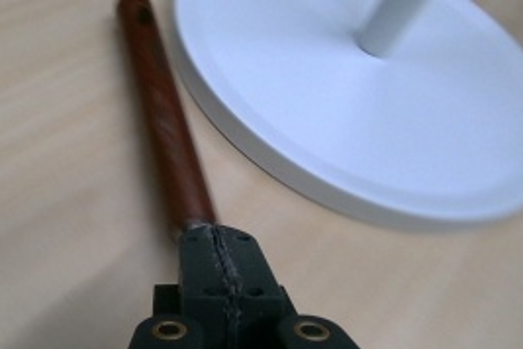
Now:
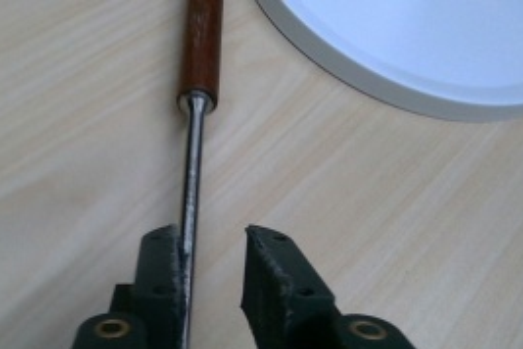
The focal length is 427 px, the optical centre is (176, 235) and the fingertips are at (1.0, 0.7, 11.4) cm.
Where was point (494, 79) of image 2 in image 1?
[445, 186]
